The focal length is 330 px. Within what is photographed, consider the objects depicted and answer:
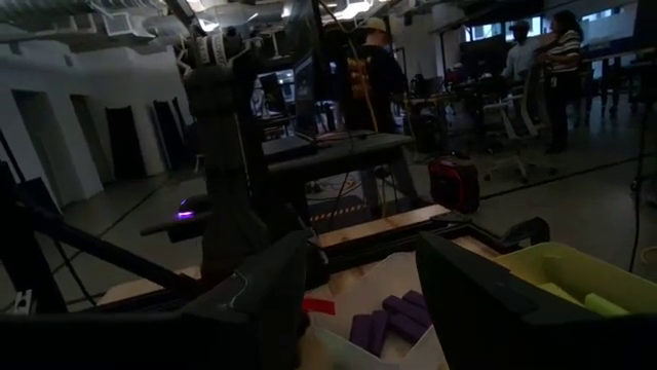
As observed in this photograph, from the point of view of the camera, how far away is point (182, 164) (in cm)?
525.1

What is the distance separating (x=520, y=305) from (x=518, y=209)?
2.957 meters

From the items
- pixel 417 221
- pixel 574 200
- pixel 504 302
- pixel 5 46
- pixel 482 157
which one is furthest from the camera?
pixel 5 46

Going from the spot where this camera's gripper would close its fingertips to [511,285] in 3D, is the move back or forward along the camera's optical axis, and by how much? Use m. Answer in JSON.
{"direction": "back", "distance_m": 0.041}

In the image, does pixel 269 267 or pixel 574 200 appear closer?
pixel 269 267

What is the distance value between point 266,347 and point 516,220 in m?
2.761

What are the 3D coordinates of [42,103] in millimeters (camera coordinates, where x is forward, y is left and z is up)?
(4537, 3969, 1133)

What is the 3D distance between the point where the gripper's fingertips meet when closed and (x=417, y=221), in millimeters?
628

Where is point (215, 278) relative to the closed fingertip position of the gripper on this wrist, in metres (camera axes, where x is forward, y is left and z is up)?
(0.190, 0.115, -0.065)

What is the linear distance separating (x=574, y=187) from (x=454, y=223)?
9.371ft

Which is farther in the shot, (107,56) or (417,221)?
(107,56)

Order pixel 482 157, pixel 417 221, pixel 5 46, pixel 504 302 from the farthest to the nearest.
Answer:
pixel 5 46, pixel 482 157, pixel 417 221, pixel 504 302

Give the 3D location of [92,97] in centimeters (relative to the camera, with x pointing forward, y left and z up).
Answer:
(494.4, 357.0, 132.7)

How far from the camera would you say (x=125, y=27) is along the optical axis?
13.930 ft

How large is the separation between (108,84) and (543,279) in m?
5.998

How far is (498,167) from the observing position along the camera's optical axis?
3.482m

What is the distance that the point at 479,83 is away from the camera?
3.597 meters

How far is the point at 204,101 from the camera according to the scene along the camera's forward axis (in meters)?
0.324

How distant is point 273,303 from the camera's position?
0.223 feet

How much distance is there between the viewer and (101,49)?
484.3cm

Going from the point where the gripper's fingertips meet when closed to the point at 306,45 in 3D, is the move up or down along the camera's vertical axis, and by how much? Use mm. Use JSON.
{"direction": "up", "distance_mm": 415}

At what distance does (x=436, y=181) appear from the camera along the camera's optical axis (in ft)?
9.801

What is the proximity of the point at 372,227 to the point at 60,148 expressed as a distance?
220.80 inches

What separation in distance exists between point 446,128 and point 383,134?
11.877 feet

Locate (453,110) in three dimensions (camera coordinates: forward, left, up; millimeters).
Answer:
(4385, -1610, 992)

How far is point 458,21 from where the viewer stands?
4.558 m

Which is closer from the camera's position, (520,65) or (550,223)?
(550,223)
